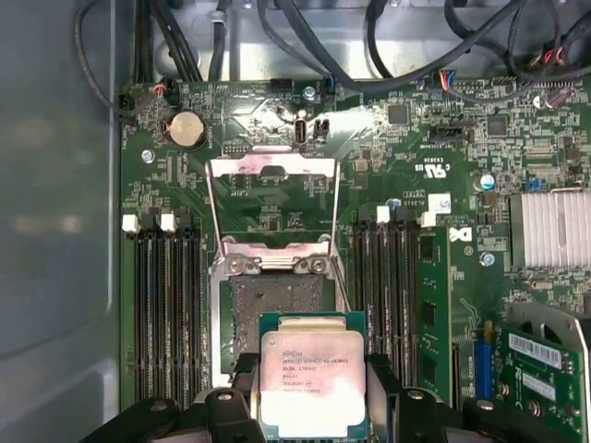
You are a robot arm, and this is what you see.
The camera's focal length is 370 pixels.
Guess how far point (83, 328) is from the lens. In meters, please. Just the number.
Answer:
0.177
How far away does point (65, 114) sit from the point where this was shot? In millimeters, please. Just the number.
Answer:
165
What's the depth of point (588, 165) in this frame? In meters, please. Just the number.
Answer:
0.212
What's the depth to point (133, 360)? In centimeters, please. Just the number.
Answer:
20.6
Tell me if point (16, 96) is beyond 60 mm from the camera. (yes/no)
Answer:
yes
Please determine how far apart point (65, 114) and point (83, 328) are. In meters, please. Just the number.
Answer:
0.101
